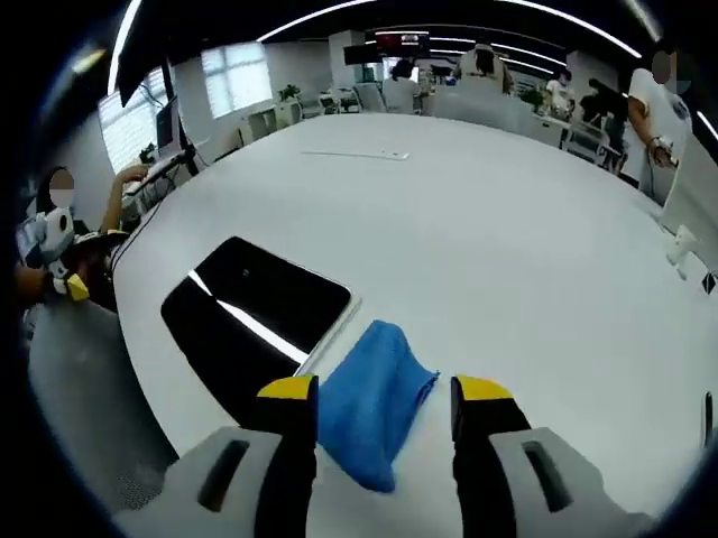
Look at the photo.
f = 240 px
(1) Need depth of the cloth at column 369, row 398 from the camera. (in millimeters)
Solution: Approximately 120 mm.
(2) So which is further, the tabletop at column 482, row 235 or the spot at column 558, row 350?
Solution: The tabletop at column 482, row 235.
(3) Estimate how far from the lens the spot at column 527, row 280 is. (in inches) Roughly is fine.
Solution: Approximately 9 in.
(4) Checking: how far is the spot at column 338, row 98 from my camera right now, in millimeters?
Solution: Approximately 2675 mm.
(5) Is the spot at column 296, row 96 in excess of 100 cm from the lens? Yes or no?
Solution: Yes.
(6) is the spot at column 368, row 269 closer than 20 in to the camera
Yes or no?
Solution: Yes.
